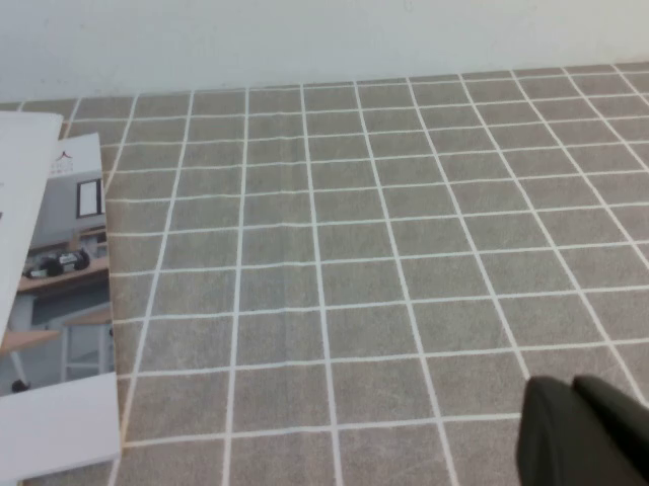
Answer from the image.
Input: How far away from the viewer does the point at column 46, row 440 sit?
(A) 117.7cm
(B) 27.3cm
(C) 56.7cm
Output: (B)
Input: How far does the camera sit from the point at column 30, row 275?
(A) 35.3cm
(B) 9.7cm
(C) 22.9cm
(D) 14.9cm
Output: (A)
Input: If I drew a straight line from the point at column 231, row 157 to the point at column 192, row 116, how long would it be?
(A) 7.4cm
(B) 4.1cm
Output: (A)
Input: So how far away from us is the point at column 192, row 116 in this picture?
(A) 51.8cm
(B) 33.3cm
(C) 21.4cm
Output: (A)
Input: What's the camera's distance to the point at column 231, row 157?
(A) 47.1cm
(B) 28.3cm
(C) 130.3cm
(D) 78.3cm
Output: (A)
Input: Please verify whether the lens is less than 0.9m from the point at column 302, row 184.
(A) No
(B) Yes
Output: (B)
